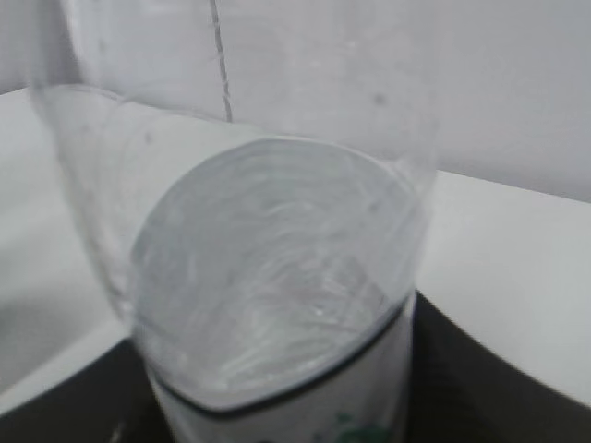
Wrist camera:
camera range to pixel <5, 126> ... 57.1 cm
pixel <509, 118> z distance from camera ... 33.0 cm
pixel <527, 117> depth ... 32.2 cm
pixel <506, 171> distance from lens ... 34.8 cm
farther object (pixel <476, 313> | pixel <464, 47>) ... Pixel <464, 47>
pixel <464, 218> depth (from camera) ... 30.5 cm
